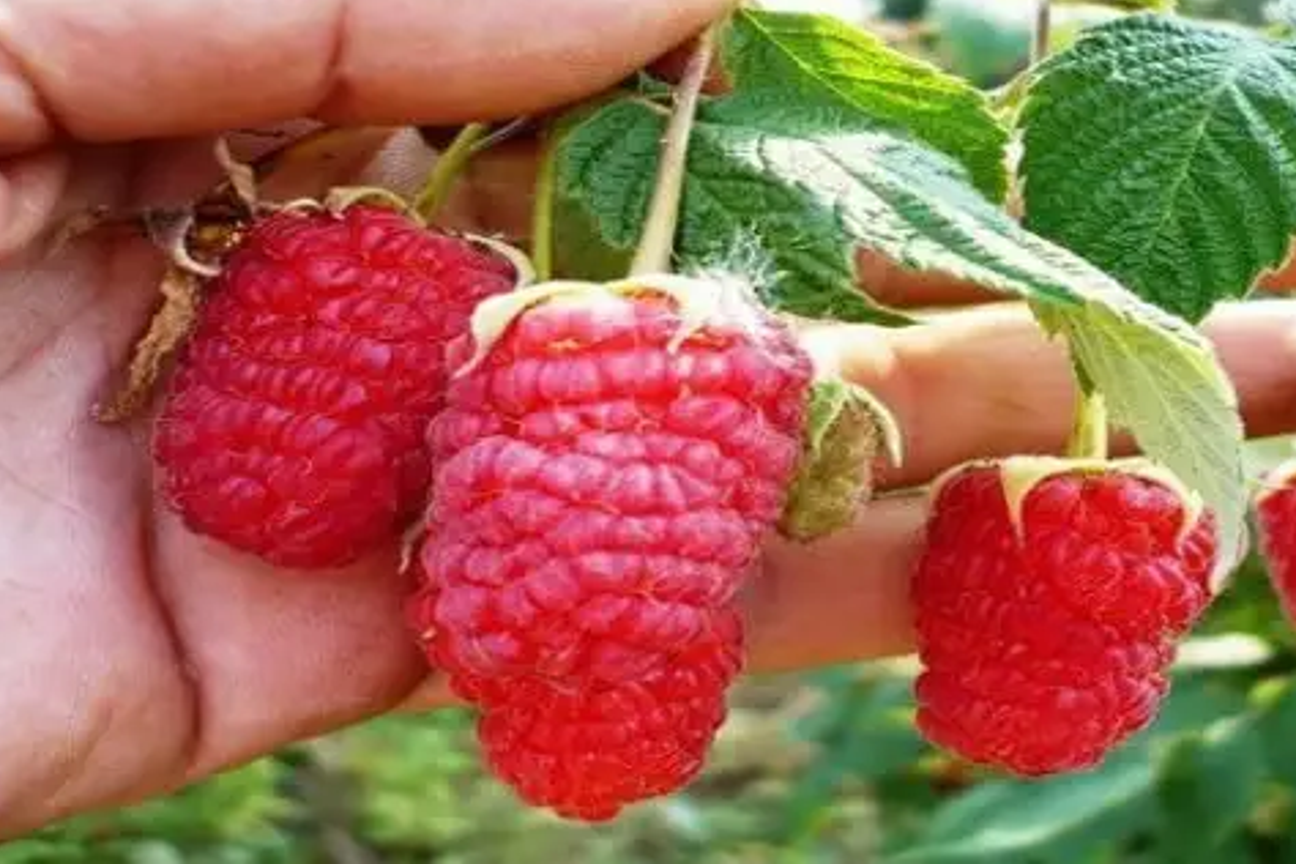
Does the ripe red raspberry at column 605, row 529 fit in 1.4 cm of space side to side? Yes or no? no
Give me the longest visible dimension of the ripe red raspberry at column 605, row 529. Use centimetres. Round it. 5 cm
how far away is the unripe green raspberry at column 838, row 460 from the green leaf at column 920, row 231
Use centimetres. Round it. 3 cm
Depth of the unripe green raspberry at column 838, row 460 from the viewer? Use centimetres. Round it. 35 cm
